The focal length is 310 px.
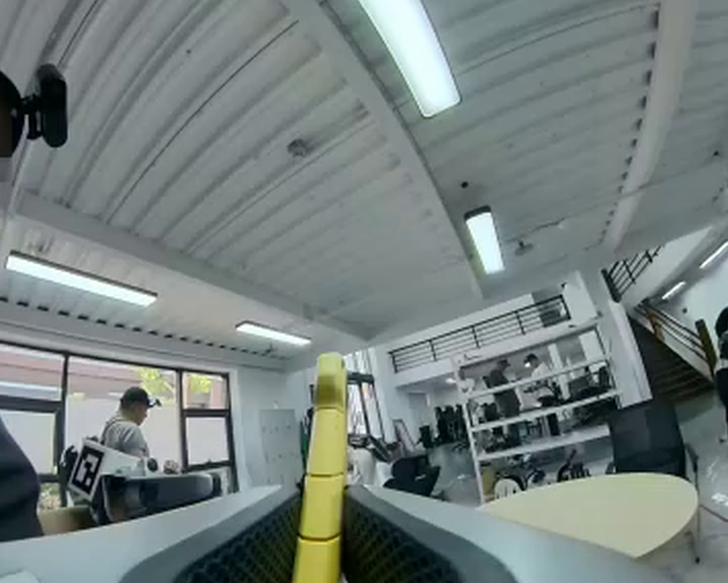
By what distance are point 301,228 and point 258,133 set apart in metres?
0.947

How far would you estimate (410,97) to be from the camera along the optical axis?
1664 mm

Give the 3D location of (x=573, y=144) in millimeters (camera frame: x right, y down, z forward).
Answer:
(1676, -1199, 2185)

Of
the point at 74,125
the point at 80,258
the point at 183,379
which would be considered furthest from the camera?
the point at 183,379

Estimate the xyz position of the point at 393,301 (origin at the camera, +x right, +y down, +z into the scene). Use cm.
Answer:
(42.2, 14.0, 438.0)

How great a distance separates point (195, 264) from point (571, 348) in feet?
31.434

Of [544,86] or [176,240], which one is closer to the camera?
[544,86]

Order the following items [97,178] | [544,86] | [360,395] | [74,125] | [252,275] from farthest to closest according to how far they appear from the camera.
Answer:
[360,395]
[252,275]
[544,86]
[97,178]
[74,125]

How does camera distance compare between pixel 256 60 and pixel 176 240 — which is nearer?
pixel 256 60

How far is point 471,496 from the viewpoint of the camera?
3741 mm

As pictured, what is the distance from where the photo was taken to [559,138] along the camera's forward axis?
6.931 ft

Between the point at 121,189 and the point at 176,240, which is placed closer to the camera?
the point at 121,189

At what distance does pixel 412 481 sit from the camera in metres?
1.839

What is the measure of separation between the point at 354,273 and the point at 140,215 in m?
2.166

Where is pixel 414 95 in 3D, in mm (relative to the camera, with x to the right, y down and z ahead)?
(235, -869, 1280)

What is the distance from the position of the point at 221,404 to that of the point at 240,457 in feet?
3.058

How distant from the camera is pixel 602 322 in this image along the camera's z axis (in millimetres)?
3534

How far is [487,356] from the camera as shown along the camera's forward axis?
383.1 cm

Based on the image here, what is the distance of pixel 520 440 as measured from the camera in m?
3.624

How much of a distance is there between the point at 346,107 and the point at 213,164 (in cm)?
85.6

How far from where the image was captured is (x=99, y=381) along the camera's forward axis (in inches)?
113.90

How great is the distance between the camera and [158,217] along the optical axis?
192.6 centimetres

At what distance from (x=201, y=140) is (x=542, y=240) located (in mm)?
3675
